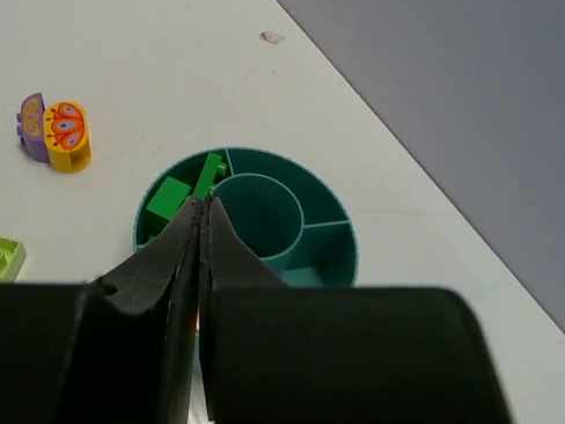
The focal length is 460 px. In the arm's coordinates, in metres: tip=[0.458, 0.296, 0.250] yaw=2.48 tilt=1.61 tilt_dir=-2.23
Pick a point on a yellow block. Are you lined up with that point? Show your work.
Yellow block: at (66, 126)
Going straight down, the gripper lands at: (166, 390)
Offset right in the picture ≈ -0.112 m
Offset up in the picture ≈ 0.209 m
Picture right, in the arm's axes = (cos(yaw), sin(yaw)) = (cos(2.48), sin(2.48)) = (-0.789, 0.614)
Picture up, in the arm's axes = (-sin(yaw), cos(yaw)) = (-0.614, -0.789)
Move = offset right · picture right + offset up · picture up = -0.112 · (-0.789, 0.614) + 0.209 · (-0.614, -0.789) = (-0.040, -0.234) m
New position = tip + move = (0.458, 0.296) + (-0.040, -0.234) = (0.418, 0.062) m
Length of the move = √((-0.040)² + (-0.234)²) = 0.237 m
Lined up (within 0.02 m)? 0.237 ≥ 0.02, so no
